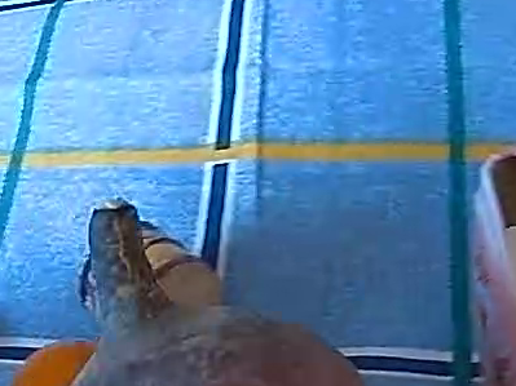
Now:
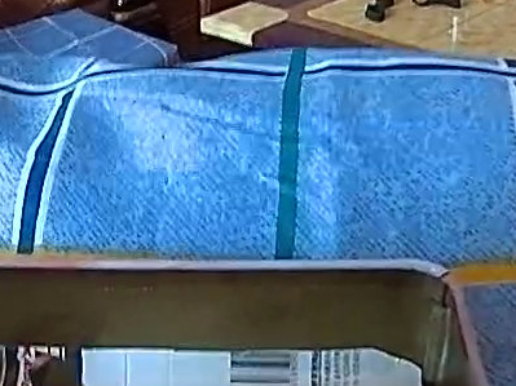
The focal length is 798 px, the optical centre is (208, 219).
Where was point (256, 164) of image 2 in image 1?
out of view
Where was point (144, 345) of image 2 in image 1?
out of view
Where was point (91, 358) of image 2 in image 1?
out of view
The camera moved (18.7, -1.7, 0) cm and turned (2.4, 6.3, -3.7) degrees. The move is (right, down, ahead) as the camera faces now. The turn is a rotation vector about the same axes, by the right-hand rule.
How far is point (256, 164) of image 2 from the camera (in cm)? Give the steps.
In image 1: out of view, so can't triangulate
Depth by eye: about 24.5 cm
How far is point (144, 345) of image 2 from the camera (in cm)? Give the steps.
In image 1: out of view, so can't triangulate
Depth by eye: about 21.9 cm
